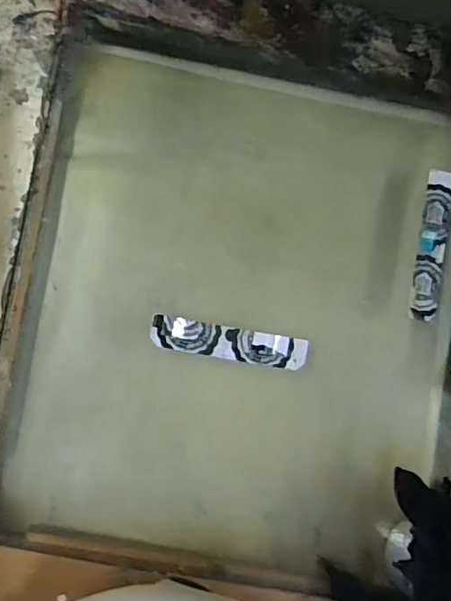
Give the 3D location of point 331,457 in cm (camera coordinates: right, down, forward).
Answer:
(11.2, 16.8, 59.1)

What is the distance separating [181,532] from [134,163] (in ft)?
1.266

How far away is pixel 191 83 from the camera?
0.563 metres

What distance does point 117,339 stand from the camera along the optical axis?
0.555 m

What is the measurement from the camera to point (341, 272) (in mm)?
609

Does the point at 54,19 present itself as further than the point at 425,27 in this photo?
No

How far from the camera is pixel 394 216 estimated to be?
60.4 centimetres

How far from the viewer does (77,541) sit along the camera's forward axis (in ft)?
1.681

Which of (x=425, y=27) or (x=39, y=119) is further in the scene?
(x=425, y=27)

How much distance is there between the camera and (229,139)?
58.0 cm

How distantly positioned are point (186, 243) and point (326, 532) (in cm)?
33.6

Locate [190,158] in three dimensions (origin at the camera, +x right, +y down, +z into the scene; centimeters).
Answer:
(-3.7, -14.8, 57.9)

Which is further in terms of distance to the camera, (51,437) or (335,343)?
(335,343)

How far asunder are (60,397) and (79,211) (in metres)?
0.189

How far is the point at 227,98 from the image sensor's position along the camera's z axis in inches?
22.47

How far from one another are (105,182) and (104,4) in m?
0.168

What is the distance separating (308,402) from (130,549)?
236 millimetres

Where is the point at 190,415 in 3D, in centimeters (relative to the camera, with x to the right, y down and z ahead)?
(-3.7, 12.1, 57.3)

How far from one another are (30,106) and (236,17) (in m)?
0.223

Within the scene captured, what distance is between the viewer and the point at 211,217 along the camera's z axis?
0.586 meters

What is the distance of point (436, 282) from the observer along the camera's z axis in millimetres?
580
